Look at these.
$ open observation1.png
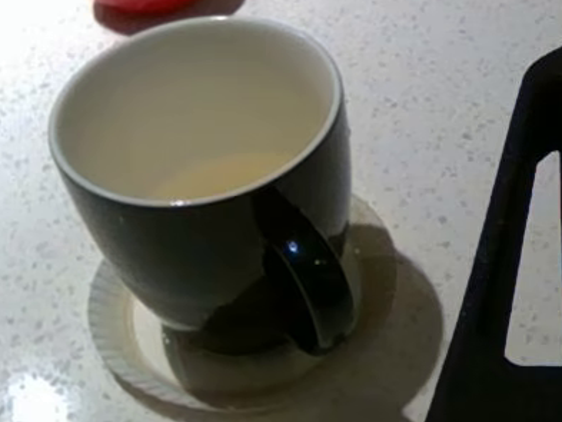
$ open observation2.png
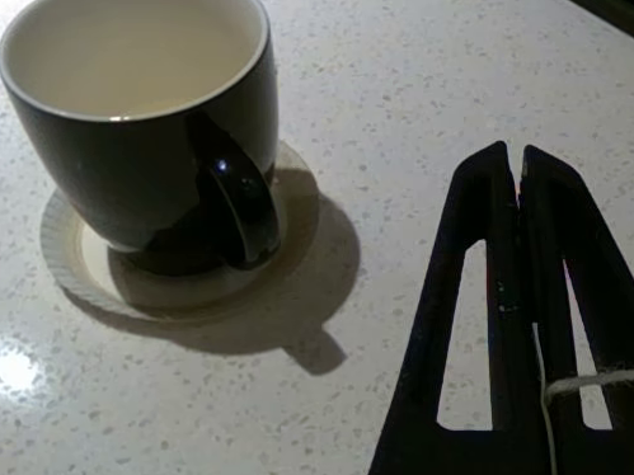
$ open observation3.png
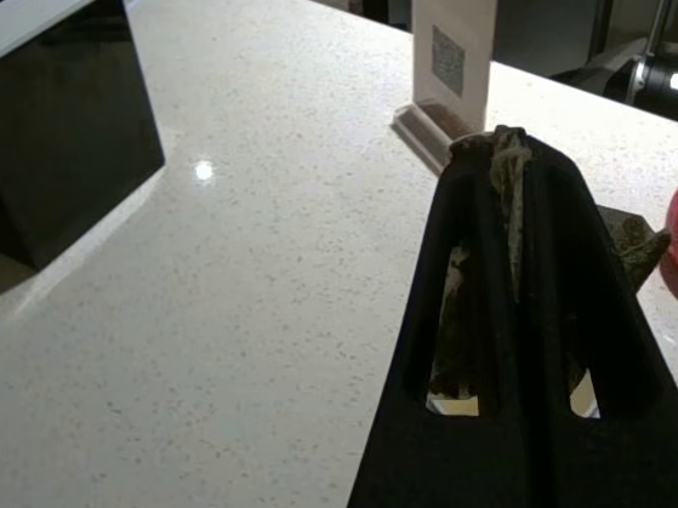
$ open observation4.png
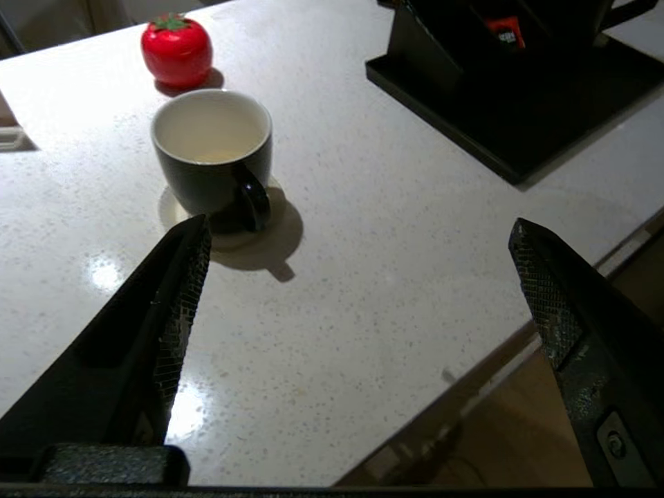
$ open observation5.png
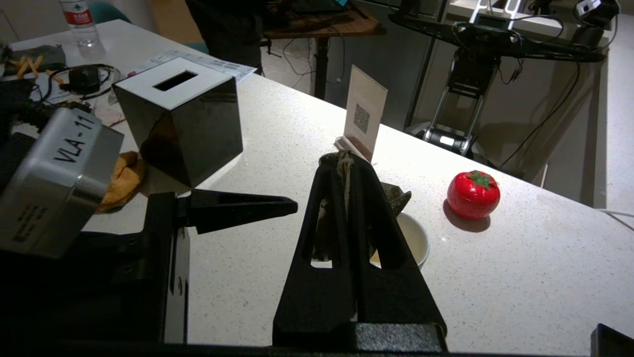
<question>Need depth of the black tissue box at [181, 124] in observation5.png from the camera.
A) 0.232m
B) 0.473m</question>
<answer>B</answer>
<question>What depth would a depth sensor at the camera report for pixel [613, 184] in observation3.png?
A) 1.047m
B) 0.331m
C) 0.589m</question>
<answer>C</answer>
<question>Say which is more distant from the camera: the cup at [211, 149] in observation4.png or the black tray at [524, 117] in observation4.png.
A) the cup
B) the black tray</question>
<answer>B</answer>
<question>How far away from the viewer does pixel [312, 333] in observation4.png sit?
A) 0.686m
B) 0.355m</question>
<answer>B</answer>
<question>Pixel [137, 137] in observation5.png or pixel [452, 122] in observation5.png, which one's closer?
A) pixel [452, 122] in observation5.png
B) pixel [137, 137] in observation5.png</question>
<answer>B</answer>
